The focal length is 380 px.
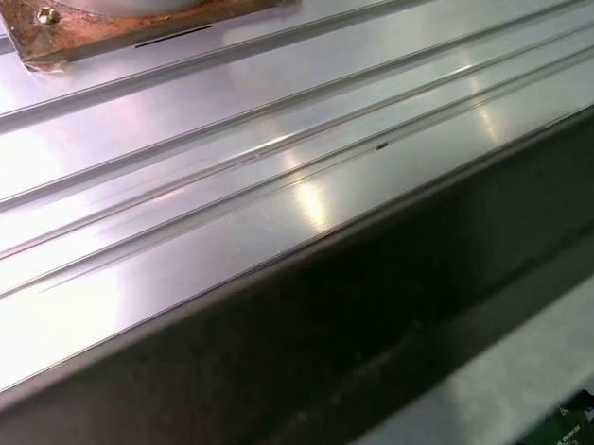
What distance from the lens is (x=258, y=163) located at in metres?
0.205

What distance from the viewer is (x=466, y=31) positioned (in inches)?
10.12

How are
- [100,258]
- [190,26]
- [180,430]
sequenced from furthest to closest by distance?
[190,26] > [100,258] > [180,430]

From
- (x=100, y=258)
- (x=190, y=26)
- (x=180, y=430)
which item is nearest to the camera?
(x=180, y=430)

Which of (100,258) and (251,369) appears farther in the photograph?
(100,258)

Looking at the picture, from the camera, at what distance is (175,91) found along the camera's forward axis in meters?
0.200

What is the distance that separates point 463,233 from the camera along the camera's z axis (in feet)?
0.683

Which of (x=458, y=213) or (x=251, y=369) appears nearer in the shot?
(x=251, y=369)

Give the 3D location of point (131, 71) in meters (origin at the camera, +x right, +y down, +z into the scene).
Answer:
(-0.087, -0.079, 0.196)

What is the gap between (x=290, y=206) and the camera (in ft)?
0.665

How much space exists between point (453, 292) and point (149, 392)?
0.154 meters

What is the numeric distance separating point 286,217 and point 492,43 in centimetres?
19.6

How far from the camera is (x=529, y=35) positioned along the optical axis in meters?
0.271

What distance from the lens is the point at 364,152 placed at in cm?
22.1

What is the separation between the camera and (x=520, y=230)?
0.713 feet

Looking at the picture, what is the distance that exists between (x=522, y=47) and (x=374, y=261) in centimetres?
20.2

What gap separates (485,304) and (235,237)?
0.454 feet

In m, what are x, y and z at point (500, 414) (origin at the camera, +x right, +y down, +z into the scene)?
(0.105, 0.099, 0.190)

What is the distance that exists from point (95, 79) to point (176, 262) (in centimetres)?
10.3

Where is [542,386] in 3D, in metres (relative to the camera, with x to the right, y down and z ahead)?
(0.131, 0.088, 0.199)

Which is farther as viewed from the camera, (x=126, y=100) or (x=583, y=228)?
(x=583, y=228)

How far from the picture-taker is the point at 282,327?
6.46 inches

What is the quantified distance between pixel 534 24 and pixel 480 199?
15.9 centimetres
